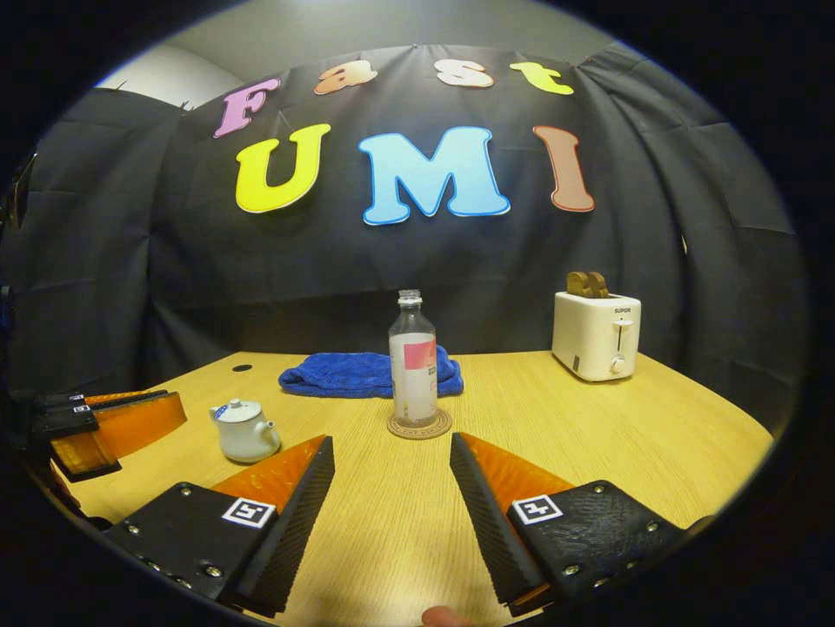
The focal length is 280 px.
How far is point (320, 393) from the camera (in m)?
0.444
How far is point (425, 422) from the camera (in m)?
0.329
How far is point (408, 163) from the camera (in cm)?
58.2
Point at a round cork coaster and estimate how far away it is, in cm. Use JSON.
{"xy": [428, 432], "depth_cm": 31.8}
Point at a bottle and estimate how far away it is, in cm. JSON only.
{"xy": [412, 345], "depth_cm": 31.0}
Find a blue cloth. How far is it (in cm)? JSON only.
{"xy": [347, 375], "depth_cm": 47.2}
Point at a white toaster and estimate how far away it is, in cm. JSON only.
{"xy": [594, 345], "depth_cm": 33.9}
